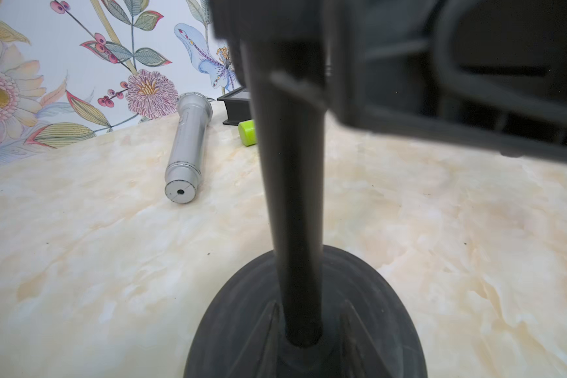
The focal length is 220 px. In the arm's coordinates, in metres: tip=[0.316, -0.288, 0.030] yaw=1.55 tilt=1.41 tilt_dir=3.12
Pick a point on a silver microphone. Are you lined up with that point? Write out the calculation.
Silver microphone: at (186, 142)
Going straight down, the gripper lands at: (311, 350)
Offset right in the image ≈ -0.139 m
Offset up in the image ≈ 0.184 m
Image right, in the arm's axes = (cos(yaw), sin(yaw)) = (cos(1.55), sin(1.55)) = (0.021, 1.000)
Image up, in the arm's axes = (-sin(yaw), cos(yaw)) = (-1.000, 0.021)
Move = offset right × image right + offset up × image up = -0.139 × (0.021, 1.000) + 0.184 × (-1.000, 0.021) = (-0.187, -0.135) m
Goal = tip + move = (0.316, -0.288) + (-0.187, -0.135) = (0.129, -0.423) m
Distance to move = √((-0.187)² + (-0.135)²) = 0.231 m
Lined up (within 0.02 m)? 0.231 ≥ 0.02, so no
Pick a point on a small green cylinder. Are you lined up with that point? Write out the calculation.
Small green cylinder: at (247, 132)
Going straight down, the gripper lands at: (311, 350)
Offset right in the image ≈ -0.084 m
Offset up in the image ≈ 0.231 m
Image right, in the arm's axes = (cos(yaw), sin(yaw)) = (cos(1.55), sin(1.55)) = (0.021, 1.000)
Image up, in the arm's axes = (-sin(yaw), cos(yaw)) = (-1.000, 0.021)
Move = offset right × image right + offset up × image up = -0.084 × (0.021, 1.000) + 0.231 × (-1.000, 0.021) = (-0.233, -0.079) m
Goal = tip + move = (0.316, -0.288) + (-0.233, -0.079) = (0.083, -0.367) m
Distance to move = √((-0.233)² + (-0.079)²) = 0.246 m
Lined up (within 0.02 m)? 0.246 ≥ 0.02, so no
